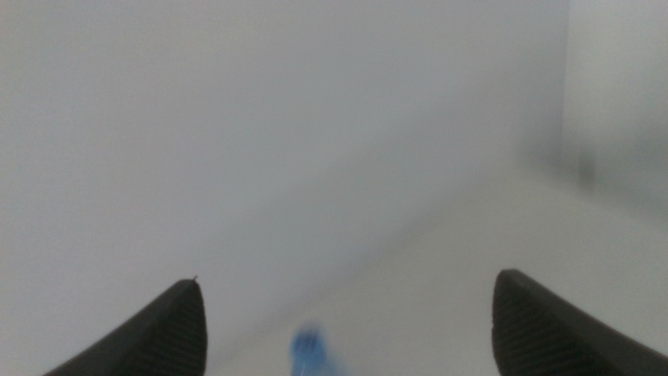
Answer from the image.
Query: What is the Euclidean distance between the surface at (x=581, y=40) and the surface at (x=228, y=120)?
Result: 25.7 inches
Query: Please estimate how far the surface at (x=451, y=229) lies from the surface at (x=589, y=19).
Result: 16.9 inches
Query: Which one's further back, the surface at (x=228, y=120) or the surface at (x=481, y=78)?
Result: the surface at (x=481, y=78)
Query: Please report the distance between the lens and the surface at (x=54, y=357).
Result: 20.2 inches
Query: which one is more distant the surface at (x=412, y=139) or the surface at (x=581, y=40)
Result: the surface at (x=581, y=40)
Query: Looking at this photo, what's the depth of the surface at (x=589, y=19)?
Result: 31.6 inches
